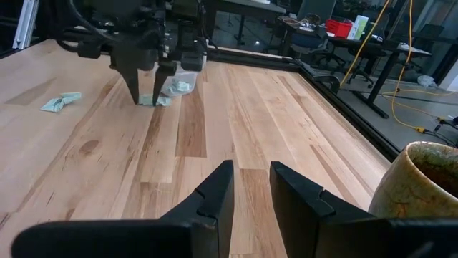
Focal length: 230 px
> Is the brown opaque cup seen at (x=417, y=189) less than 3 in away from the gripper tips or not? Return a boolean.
false
